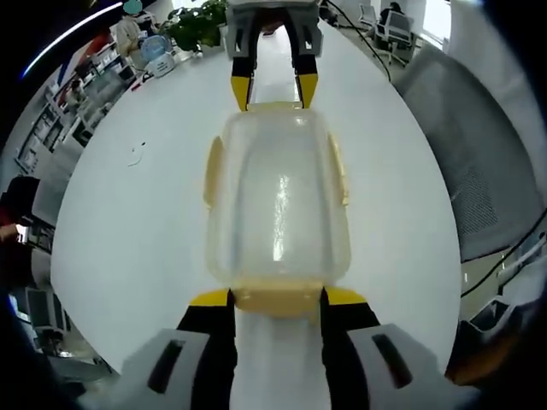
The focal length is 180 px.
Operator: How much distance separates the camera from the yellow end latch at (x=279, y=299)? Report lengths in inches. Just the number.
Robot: 4
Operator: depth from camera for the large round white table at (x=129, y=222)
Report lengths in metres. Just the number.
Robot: 0.24
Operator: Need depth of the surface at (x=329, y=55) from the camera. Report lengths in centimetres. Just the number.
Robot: 39
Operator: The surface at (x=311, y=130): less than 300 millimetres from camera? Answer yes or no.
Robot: Yes.
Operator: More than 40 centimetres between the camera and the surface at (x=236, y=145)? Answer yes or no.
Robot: No.
